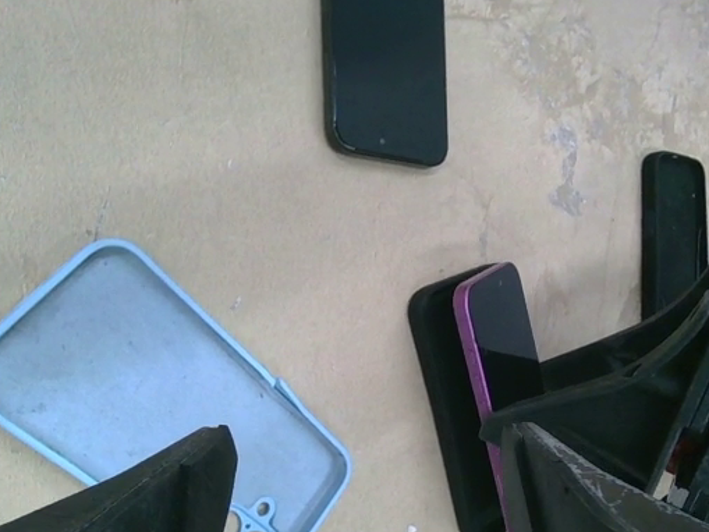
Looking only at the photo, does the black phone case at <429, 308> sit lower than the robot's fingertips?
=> no
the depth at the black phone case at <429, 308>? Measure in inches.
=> 12.2
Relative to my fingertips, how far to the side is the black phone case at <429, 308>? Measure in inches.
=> right 0.9
